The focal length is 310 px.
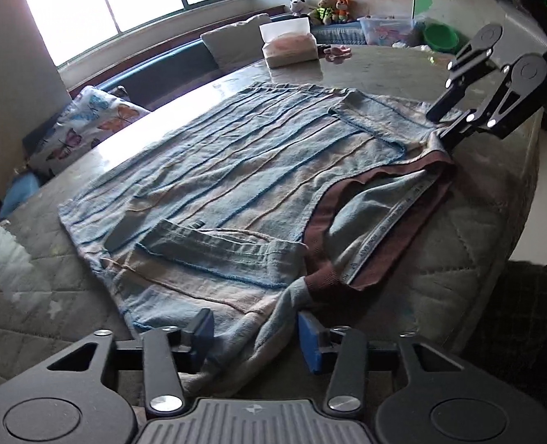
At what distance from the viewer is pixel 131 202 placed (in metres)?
0.308

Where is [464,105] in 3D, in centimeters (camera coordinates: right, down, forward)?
(25.8, -16.0, 33.2)

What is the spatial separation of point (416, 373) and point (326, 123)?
0.321m

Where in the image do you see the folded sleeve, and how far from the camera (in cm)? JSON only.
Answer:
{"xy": [212, 250], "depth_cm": 21.9}

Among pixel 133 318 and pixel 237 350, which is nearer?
pixel 237 350

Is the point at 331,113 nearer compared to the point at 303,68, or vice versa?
the point at 331,113

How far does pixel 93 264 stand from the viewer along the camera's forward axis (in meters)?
0.237

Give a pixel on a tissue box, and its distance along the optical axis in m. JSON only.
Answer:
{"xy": [288, 46], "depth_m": 0.622}

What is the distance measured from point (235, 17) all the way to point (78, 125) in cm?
190.5

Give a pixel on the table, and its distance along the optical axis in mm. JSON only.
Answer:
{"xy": [28, 282], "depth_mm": 271}

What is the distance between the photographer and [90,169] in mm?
475

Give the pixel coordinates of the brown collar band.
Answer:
(319,233)

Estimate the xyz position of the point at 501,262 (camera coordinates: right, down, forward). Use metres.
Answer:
(0.154, 0.024, 0.162)

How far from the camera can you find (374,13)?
1823mm

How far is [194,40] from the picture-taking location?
1899mm

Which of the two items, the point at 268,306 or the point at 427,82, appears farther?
the point at 427,82

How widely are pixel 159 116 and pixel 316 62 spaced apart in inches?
14.19

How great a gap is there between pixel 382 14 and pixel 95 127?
207.2 cm

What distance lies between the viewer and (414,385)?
0.061m

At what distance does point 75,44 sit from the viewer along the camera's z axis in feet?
6.134

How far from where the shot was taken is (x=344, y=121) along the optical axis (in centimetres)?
33.6
